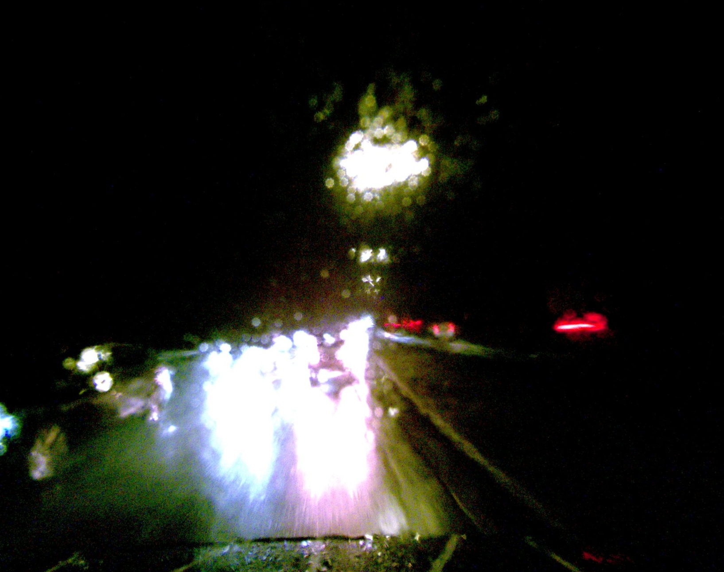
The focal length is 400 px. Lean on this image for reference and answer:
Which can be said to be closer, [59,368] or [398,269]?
[59,368]

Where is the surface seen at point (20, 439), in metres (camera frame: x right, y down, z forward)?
(-3.44, 1.53, 3.61)

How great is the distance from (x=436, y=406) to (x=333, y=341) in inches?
238

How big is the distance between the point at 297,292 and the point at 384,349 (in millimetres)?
52552

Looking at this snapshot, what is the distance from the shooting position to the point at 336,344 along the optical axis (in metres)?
12.9

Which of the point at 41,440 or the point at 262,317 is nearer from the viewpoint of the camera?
the point at 41,440

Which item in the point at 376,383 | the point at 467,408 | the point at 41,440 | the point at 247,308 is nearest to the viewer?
the point at 41,440

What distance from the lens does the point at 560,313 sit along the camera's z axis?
2909 cm

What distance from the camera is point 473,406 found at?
730cm

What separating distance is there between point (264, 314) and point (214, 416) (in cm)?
5517

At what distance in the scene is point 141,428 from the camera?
6.23 meters

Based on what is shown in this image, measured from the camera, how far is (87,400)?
4.77 m

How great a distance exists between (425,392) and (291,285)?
63.0 metres

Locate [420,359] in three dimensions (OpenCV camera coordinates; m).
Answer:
(2.18, 2.72, 15.05)

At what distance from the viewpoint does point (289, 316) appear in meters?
71.7

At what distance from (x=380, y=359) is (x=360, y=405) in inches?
372

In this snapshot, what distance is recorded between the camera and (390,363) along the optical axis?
15.3 m

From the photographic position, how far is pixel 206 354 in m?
29.3

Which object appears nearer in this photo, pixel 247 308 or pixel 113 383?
pixel 113 383

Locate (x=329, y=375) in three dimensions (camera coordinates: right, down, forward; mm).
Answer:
(-1057, 2917, 12958)

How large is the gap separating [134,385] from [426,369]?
858 cm

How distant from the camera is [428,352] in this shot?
640 inches

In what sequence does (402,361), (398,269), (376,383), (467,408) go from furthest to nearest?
(398,269)
(402,361)
(376,383)
(467,408)
